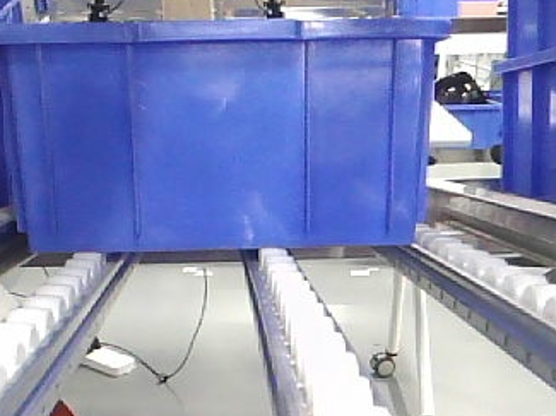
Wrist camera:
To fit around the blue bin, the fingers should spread 17.9 centimeters.
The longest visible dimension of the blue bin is 34.6 centimeters.
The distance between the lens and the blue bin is 67.8 centimeters.
